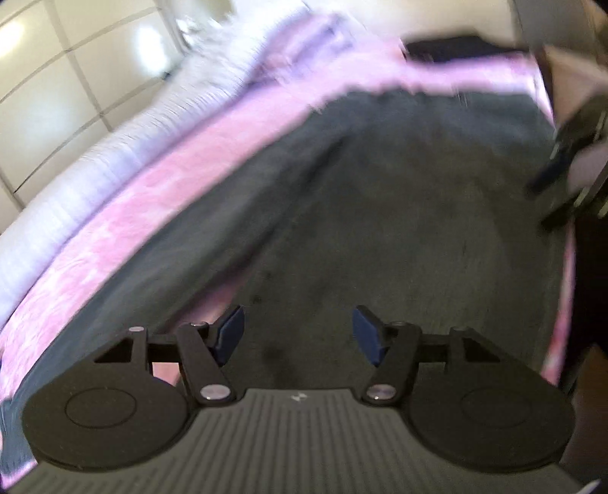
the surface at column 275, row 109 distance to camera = 24.4 inches
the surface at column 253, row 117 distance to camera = 24.8 inches
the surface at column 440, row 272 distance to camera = 6.2 inches
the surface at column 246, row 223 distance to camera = 10.2 inches
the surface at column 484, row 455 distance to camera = 1.3 inches
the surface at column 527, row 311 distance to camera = 4.6 inches
